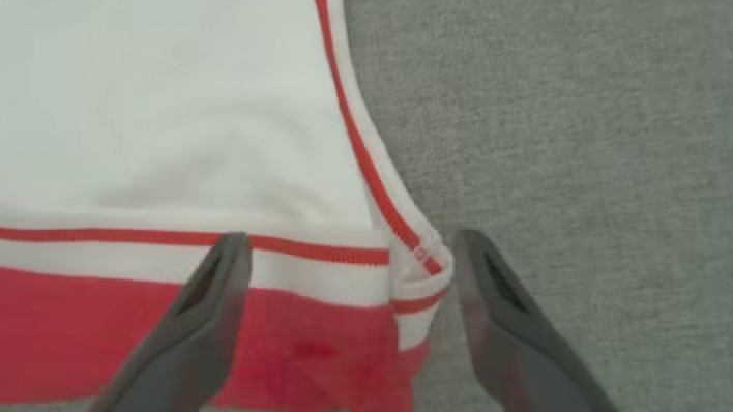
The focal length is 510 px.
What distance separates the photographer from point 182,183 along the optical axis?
0.137 meters

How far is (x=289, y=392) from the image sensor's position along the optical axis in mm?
131

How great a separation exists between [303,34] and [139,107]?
0.050 m

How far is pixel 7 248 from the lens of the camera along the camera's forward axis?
13.9 centimetres

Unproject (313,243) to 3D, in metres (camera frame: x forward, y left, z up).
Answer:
(0.131, 0.014, -0.010)

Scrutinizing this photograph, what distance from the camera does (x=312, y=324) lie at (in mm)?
131

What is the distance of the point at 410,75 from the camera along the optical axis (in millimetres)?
138

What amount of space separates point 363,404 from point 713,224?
0.099 meters

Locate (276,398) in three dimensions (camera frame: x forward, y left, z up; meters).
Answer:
(0.131, 0.023, -0.050)

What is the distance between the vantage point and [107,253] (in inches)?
5.41

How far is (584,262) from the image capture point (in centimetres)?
13.2

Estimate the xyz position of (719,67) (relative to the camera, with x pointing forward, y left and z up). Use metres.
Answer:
(0.137, -0.092, 0.036)

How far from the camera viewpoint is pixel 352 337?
12.9cm

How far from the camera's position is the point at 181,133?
13.6cm

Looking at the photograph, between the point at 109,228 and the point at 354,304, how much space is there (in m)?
0.072

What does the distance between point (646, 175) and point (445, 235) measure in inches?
2.09

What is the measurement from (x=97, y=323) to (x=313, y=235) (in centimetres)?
6.6

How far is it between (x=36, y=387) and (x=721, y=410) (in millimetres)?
178
